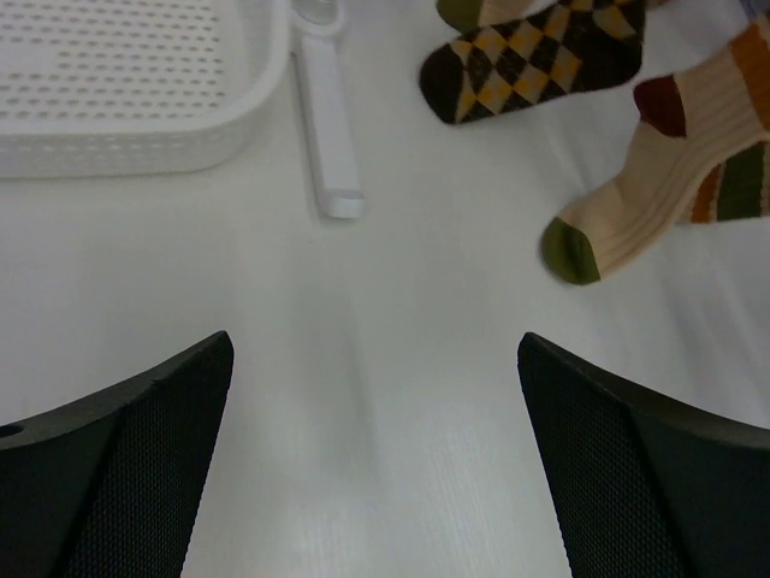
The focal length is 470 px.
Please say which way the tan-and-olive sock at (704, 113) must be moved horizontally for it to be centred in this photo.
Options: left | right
left
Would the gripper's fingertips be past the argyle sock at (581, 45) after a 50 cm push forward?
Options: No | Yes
Yes
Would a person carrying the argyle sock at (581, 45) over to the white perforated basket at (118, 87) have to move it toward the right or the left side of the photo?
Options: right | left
left
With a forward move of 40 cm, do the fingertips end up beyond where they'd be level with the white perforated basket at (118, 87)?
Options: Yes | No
Yes
